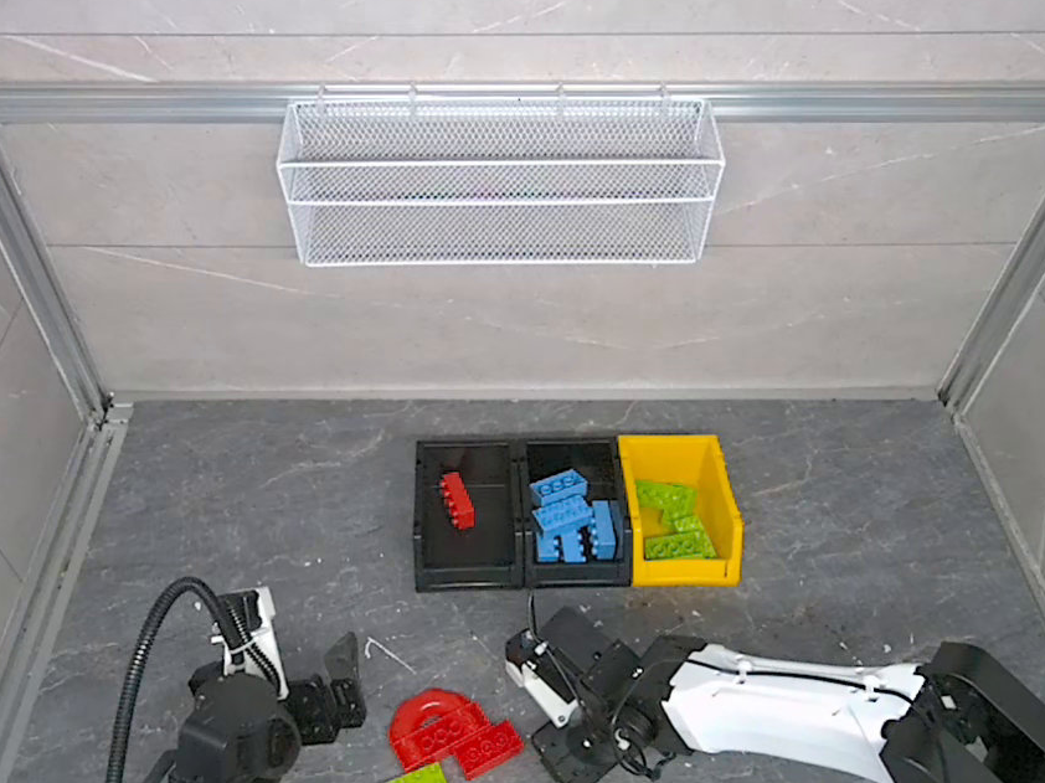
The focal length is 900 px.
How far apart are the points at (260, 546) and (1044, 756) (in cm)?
82.2
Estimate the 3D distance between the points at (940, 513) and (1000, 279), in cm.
30.0
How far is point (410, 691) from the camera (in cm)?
95.5
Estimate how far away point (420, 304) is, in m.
1.163
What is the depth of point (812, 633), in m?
1.006
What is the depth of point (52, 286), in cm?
110.7
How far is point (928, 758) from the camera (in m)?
0.470
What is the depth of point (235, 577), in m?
1.050
